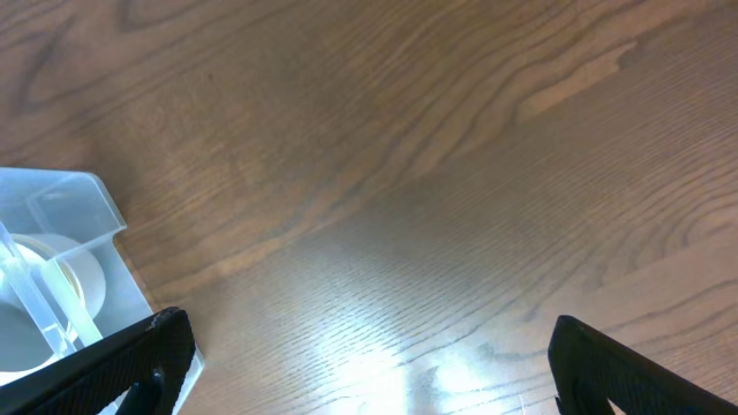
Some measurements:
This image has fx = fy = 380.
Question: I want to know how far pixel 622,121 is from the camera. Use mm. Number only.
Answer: 339

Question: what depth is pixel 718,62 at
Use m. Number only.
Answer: 0.328

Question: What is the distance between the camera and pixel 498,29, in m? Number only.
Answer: 0.332

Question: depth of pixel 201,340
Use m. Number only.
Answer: 0.388

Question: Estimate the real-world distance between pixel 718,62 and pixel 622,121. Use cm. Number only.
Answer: 9.3

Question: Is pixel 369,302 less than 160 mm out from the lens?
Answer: no

